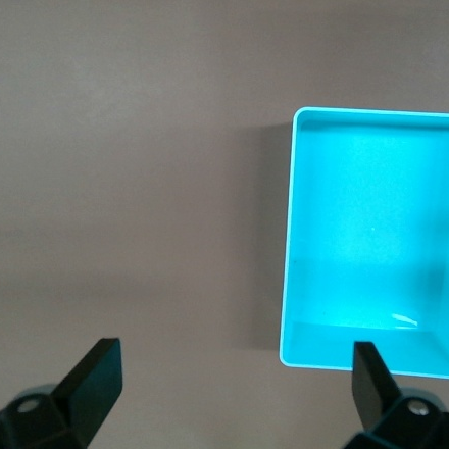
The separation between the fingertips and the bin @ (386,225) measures 16.9 inches.
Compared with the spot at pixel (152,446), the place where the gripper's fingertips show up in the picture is higher.
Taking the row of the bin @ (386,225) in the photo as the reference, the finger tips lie below it.
